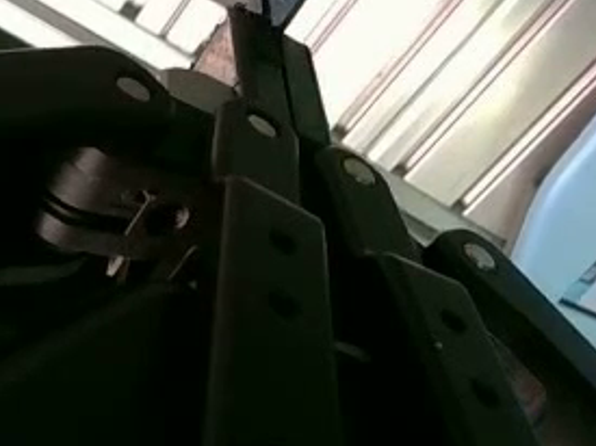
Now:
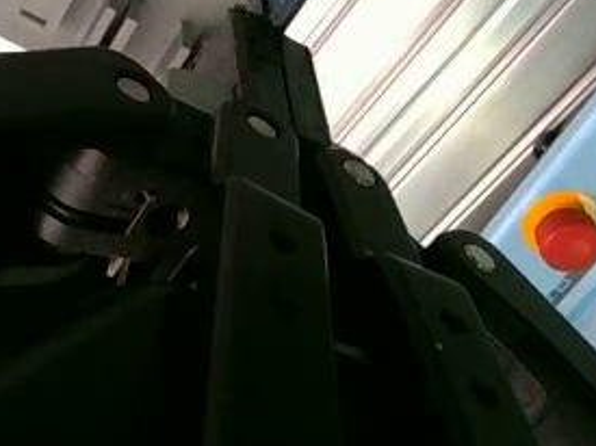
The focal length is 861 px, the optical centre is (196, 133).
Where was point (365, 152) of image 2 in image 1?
[450, 55]
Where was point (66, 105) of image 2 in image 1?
on the gripper
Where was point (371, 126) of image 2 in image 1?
[458, 25]
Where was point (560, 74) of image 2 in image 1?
out of view
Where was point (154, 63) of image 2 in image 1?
out of view
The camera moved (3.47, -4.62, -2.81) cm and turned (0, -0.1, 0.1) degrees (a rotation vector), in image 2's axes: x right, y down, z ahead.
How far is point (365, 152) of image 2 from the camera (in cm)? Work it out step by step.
Same point in image 1: (450, 55)
Lens distortion: small
With the camera's turn undone = (450, 55) rotated by (0, 0.1, -0.1) degrees = (451, 55)
Shift in y = 55 - 152 = -97 px
Pixels from centre = 55 - 133 = -78 px
Depth = (focal length × move down - pixels from centre × move ahead) / shift = (861 × (-4.62) - (-78) × (-2.81)) / (-97) = (-3977.82 - 219.18) / (-97) = -4197 / (-97) = 43.3 cm
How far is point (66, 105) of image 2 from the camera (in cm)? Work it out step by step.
Same point in image 1: it moves with the camera, so can't triangulate
Depth by eye ≈ 10.2 cm
